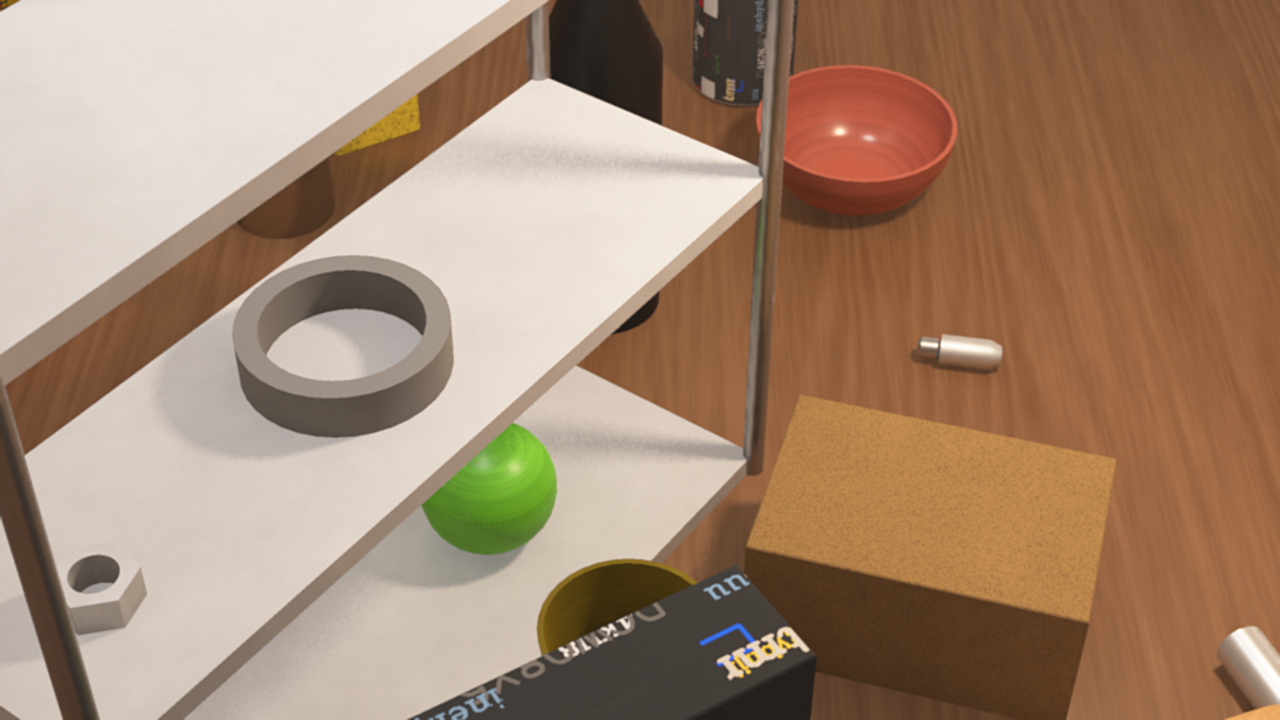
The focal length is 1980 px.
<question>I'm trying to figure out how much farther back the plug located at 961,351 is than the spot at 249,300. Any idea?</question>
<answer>31.2 cm</answer>
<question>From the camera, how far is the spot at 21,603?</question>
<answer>80.2 cm</answer>
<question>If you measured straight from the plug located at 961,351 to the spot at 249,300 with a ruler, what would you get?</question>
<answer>48.9 cm</answer>
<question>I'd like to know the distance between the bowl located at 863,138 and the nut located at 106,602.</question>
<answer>75.5 cm</answer>
